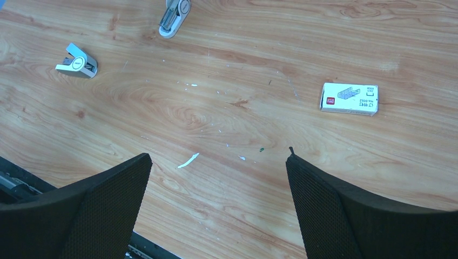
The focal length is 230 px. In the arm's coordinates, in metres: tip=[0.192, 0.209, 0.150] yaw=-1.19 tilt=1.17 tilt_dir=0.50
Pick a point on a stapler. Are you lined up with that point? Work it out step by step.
Stapler: at (170, 27)
Where the gripper would land if lowered straight down: (254, 176)
Offset right in the picture ≈ -0.119 m
Offset up in the picture ≈ 0.227 m
Picture right, in the arm's axes = (cos(yaw), sin(yaw)) = (cos(-1.19), sin(-1.19)) = (0.372, -0.928)
Picture up, in the arm's axes = (-sin(yaw), cos(yaw)) = (0.928, 0.372)
Move = offset right × picture right + offset up × picture up = -0.119 × (0.372, -0.928) + 0.227 × (0.928, 0.372) = (0.166, 0.195) m
Target = tip + move = (0.192, 0.209) + (0.166, 0.195) = (0.358, 0.404) m
Length of the move = √(0.166² + 0.195²) = 0.256 m
Lined up (within 0.02 m)? 0.256 ≥ 0.02, so no
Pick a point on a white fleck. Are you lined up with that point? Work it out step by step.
White fleck: at (194, 156)
Where the gripper would land if lowered straight down: (254, 176)
Offset right in the picture ≈ -0.077 m
Offset up in the picture ≈ 0.028 m
Picture right, in the arm's axes = (cos(yaw), sin(yaw)) = (cos(-1.19), sin(-1.19)) = (0.372, -0.928)
Picture up, in the arm's axes = (-sin(yaw), cos(yaw)) = (0.928, 0.372)
Move = offset right × picture right + offset up × picture up = -0.077 × (0.372, -0.928) + 0.028 × (0.928, 0.372) = (-0.003, 0.082) m
Target = tip + move = (0.192, 0.209) + (-0.003, 0.082) = (0.189, 0.291) m
Length of the move = √((-0.003)² + 0.082²) = 0.082 m
Lined up (within 0.02 m)? 0.082 ≥ 0.02, so no
